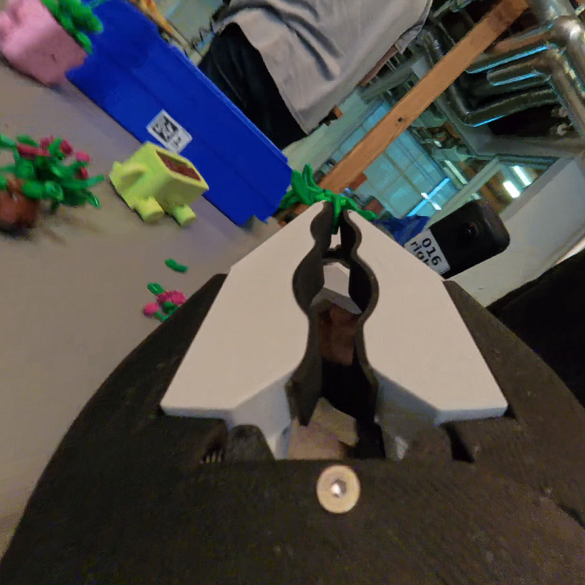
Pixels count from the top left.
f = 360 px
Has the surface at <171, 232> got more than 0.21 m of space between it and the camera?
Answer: Yep
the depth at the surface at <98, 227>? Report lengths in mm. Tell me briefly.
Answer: Measured from the camera, the surface at <98, 227> is 242 mm away.
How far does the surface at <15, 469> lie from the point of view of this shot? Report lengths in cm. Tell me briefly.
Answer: From the viewpoint of this photo, the surface at <15, 469> is 12.5 cm away.
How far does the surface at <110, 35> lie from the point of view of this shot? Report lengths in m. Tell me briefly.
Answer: The surface at <110, 35> lies at roughly 0.373 m from the camera.
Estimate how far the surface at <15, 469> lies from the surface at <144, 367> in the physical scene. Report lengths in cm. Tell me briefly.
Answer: Taking depth into account, the surface at <144, 367> and the surface at <15, 469> are 7.6 cm apart.
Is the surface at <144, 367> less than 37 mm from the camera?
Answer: Nope
